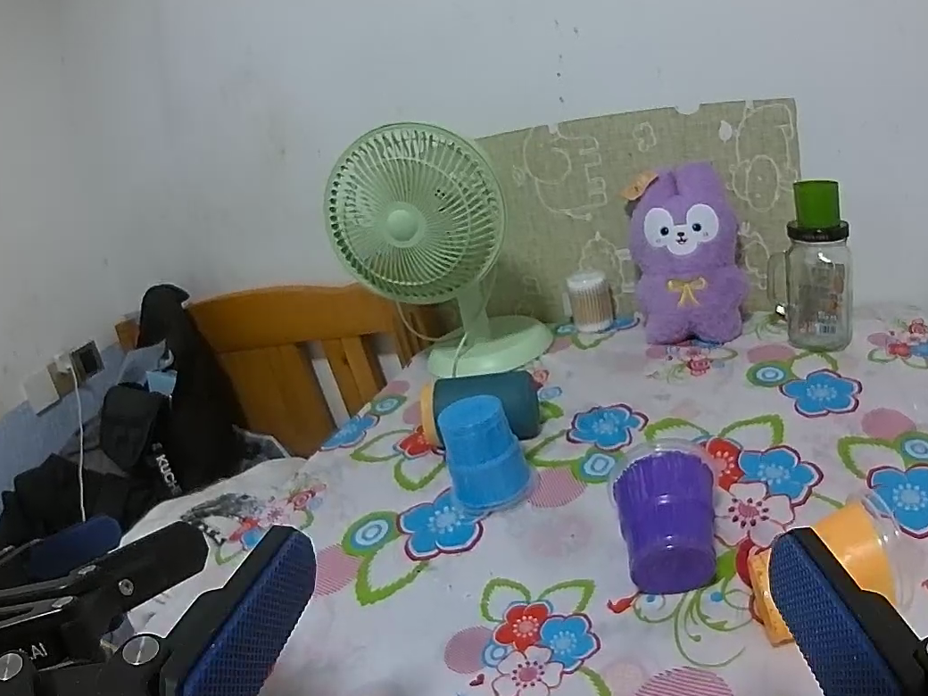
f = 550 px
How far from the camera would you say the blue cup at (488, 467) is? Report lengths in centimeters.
about 42 cm
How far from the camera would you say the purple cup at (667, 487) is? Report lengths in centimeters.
about 33 cm
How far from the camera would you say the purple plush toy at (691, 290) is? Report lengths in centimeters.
about 63 cm
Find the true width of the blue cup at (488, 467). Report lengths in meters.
about 0.06 m
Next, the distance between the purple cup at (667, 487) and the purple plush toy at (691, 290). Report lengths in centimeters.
about 36 cm
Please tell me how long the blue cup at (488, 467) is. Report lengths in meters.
about 0.09 m
